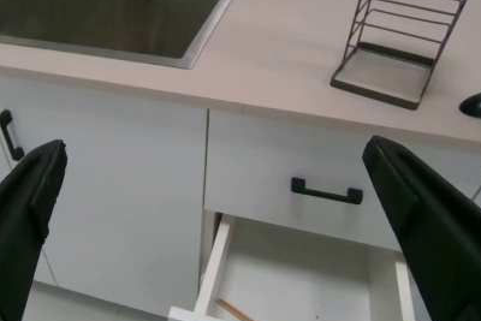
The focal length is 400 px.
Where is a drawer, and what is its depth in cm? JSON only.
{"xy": [320, 286], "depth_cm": 78.3}
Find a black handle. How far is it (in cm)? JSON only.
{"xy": [352, 198], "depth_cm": 57.2}
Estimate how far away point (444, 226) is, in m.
0.09
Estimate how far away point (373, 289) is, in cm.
74.9
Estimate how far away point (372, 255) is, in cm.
79.3
